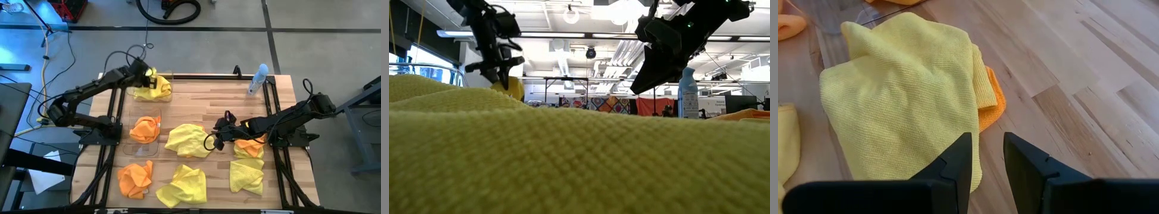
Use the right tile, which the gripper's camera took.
- fingertips to the orange towel at (995, 108): 10.1 cm
- fingertips to the yellow towel at (897, 94): 11.2 cm
